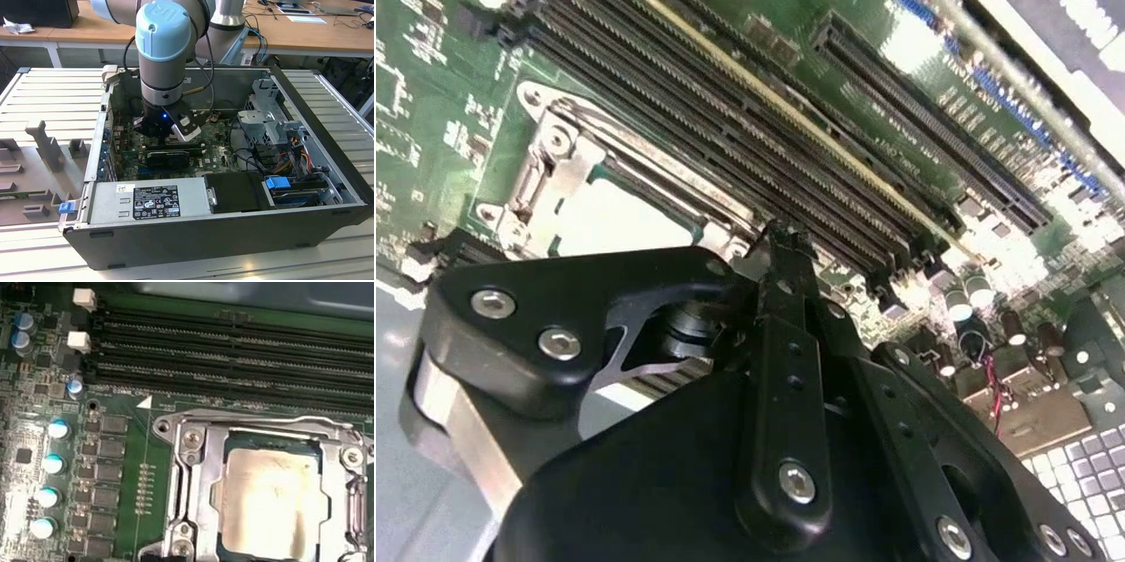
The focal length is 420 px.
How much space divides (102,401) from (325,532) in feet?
0.357

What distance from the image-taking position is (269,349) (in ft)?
0.643

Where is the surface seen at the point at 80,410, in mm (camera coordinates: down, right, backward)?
(-5, -47, -180)

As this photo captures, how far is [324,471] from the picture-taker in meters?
0.184

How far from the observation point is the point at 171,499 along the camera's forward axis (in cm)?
17.5

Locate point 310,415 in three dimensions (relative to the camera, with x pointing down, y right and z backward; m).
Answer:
(-0.003, 0.054, -0.194)

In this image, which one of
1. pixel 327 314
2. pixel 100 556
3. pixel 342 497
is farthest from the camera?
pixel 327 314

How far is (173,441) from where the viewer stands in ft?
0.598

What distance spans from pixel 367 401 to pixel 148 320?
10.5 centimetres

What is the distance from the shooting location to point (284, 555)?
0.174 meters

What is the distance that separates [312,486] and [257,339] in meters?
0.070

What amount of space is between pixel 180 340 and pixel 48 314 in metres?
0.063

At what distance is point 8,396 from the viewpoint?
0.581 feet

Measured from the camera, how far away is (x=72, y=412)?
18.0 centimetres

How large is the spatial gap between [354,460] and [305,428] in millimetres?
24

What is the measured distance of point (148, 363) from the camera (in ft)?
0.613

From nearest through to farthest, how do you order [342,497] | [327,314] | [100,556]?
1. [100,556]
2. [342,497]
3. [327,314]

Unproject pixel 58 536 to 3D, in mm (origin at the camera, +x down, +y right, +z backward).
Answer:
(48, -54, -169)

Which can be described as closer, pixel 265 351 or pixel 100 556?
pixel 100 556

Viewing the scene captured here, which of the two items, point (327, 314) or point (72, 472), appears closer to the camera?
point (72, 472)

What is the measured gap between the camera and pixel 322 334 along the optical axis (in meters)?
0.201
